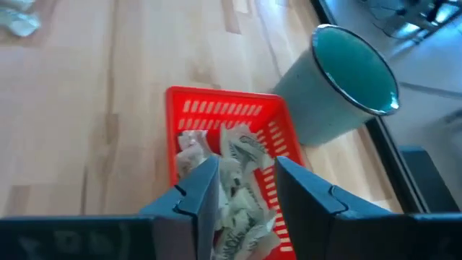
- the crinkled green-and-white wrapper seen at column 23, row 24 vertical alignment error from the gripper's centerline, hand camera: 0.07 metres up
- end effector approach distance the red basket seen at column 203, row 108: 0.11 metres
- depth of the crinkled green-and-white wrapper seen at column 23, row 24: 0.22 metres
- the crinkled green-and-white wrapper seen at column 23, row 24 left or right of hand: Left
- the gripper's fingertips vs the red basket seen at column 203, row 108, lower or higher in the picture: Lower
